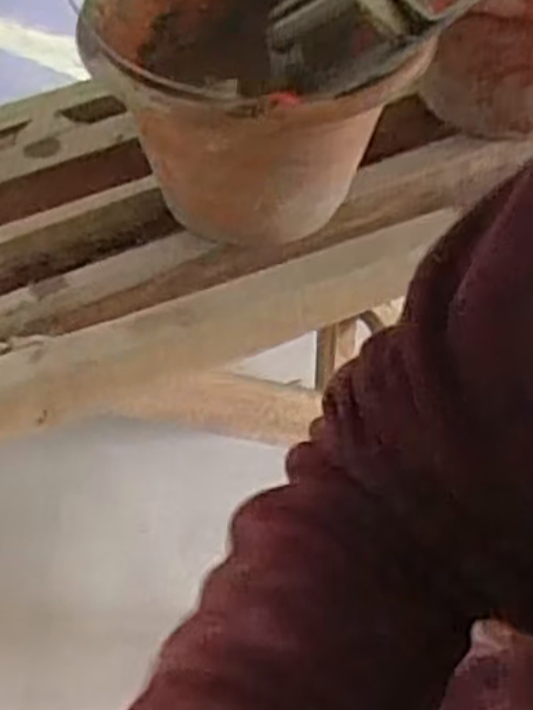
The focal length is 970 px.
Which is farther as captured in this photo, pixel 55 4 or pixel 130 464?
pixel 55 4

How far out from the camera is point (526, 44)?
77.3 cm

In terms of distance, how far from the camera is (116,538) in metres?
1.565

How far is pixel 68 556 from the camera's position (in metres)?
1.547

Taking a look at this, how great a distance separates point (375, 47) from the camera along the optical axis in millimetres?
665

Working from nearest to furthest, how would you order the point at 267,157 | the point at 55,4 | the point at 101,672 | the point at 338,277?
the point at 267,157 < the point at 338,277 < the point at 101,672 < the point at 55,4

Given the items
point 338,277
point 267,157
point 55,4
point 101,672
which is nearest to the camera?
point 267,157

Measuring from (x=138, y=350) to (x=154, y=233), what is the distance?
14.5 cm

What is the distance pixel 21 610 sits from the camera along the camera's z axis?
4.931 feet

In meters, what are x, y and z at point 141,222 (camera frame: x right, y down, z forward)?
(-0.109, -0.115, 0.837)

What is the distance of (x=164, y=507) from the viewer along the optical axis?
157.6 centimetres

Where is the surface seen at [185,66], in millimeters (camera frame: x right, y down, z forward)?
(-68, -241, 815)

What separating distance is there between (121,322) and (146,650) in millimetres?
920

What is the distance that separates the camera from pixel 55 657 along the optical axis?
148.3 centimetres

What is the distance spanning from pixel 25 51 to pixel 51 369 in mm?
1362

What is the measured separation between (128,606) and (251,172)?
1011mm

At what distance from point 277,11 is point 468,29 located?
0.568 ft

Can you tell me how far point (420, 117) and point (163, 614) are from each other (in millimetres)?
942

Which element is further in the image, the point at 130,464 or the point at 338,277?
the point at 130,464

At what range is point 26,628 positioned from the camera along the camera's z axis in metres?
1.493

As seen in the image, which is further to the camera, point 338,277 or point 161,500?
point 161,500

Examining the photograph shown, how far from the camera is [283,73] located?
753 millimetres

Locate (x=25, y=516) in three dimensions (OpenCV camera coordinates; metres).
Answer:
(-0.390, 0.262, 1.539)
